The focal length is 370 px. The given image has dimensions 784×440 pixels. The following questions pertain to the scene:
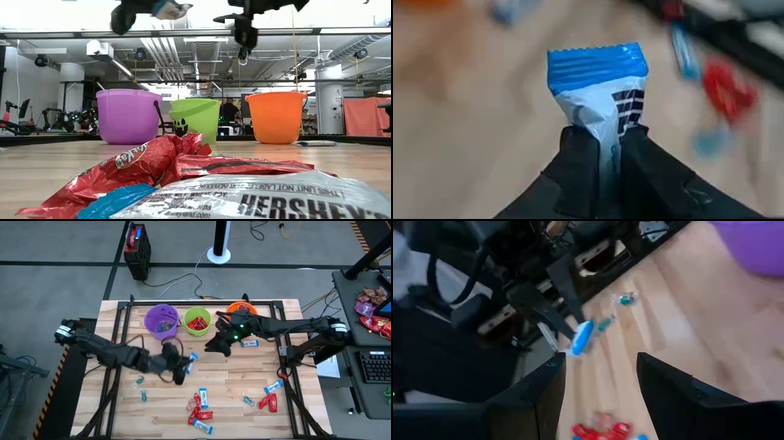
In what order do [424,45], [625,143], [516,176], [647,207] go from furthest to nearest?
[424,45]
[516,176]
[625,143]
[647,207]

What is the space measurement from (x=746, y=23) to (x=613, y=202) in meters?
0.566

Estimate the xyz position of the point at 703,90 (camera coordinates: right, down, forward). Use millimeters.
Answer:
(156, -28, 517)

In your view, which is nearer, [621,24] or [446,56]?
[446,56]

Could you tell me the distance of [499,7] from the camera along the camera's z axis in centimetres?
46.0

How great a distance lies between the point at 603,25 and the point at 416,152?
0.309m

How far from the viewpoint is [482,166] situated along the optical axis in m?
0.334

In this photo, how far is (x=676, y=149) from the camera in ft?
1.422

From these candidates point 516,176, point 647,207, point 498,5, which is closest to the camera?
point 647,207

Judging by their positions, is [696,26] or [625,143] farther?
[696,26]

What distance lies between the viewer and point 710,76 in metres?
0.526

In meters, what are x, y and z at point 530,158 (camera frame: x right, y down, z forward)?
(-0.056, 0.046, 0.357)

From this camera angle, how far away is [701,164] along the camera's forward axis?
1.425ft

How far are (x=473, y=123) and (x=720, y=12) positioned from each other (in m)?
0.478

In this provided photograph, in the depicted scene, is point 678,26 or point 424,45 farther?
point 678,26

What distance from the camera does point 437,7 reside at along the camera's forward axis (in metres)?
0.427

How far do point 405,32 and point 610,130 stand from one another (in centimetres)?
36.5

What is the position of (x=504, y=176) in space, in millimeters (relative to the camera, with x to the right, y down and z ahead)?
(-75, 59, 337)

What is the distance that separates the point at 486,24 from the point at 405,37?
0.310 feet

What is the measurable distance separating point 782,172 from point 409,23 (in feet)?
1.565

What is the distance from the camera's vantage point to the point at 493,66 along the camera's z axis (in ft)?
1.338

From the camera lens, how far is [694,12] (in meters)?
0.595

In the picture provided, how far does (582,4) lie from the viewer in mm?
536
